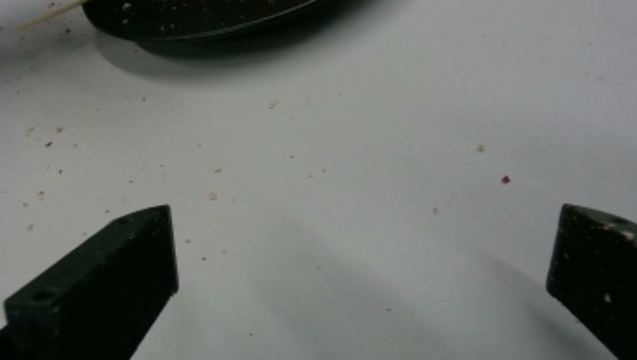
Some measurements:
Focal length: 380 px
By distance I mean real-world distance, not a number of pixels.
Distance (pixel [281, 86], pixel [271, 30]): 0.049 m
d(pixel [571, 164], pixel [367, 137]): 0.071 m
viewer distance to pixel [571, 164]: 0.126 m
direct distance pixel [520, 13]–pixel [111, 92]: 0.211 m
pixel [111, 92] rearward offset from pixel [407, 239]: 0.084 m
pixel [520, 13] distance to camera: 0.178 m
